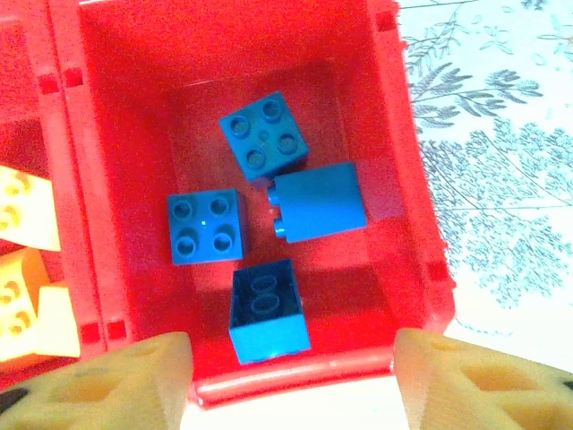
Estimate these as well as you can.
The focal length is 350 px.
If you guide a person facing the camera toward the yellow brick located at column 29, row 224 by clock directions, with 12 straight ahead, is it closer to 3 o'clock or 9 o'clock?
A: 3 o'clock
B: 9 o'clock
A
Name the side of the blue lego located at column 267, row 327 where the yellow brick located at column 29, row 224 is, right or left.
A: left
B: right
A
